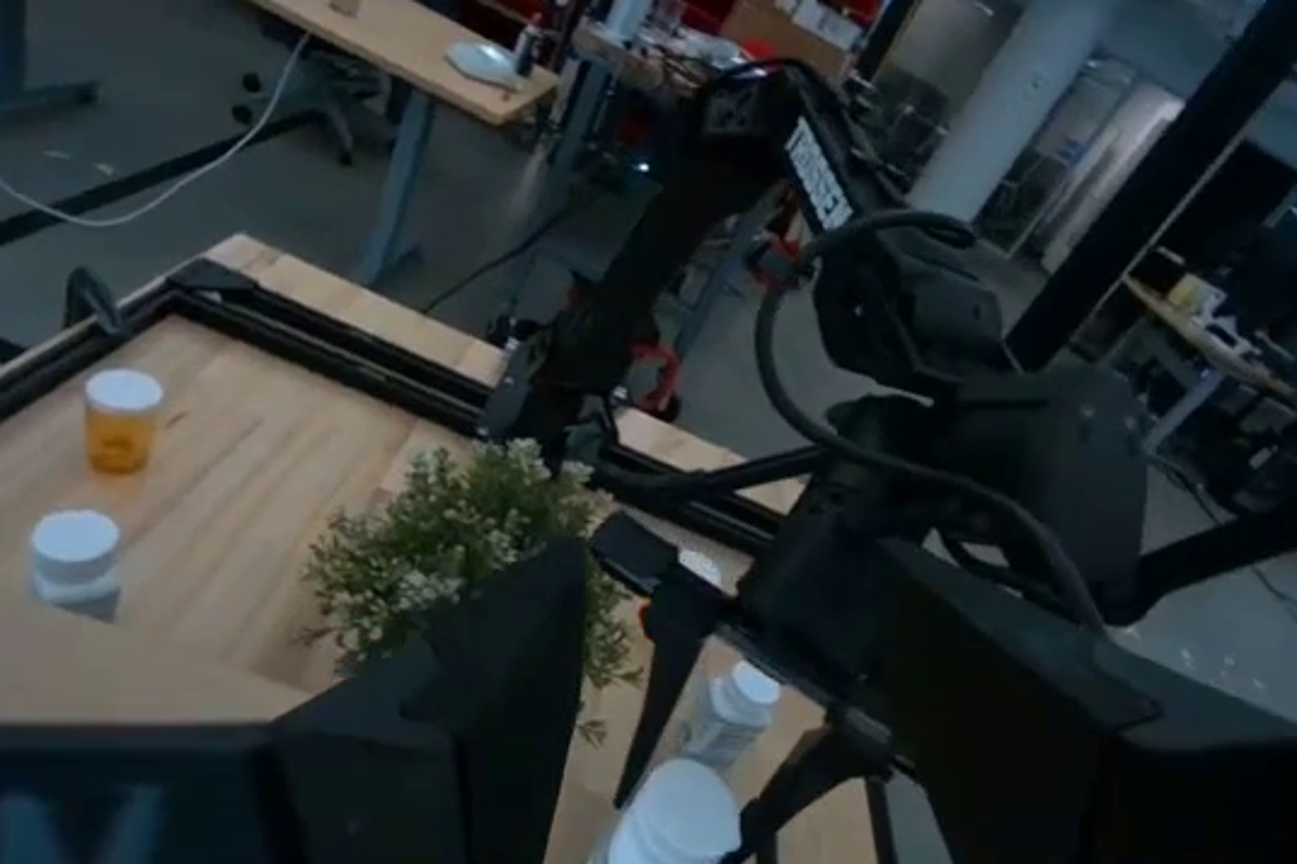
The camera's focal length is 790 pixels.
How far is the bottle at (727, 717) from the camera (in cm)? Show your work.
True span ~ 5.1 cm
Opposite edges: (699, 693), (752, 739)
Span in pixels = sqrt((752 - 699)**2 + (739 - 693)**2) = 70 px
Depth = focal length * true span / span in pixels = 790 * 5.1 / 70 = 57.6 cm
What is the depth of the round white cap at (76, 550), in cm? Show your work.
True span ~ 4.0 cm
Opposite edges: (76, 511), (76, 582)
Span in pixels = 582 - 511 = 71 px
Depth = focal length * true span / span in pixels = 790 * 4.0 / 71 = 44.5 cm
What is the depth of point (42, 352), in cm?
60.8
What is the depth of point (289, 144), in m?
3.191
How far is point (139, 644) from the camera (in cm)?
33.6
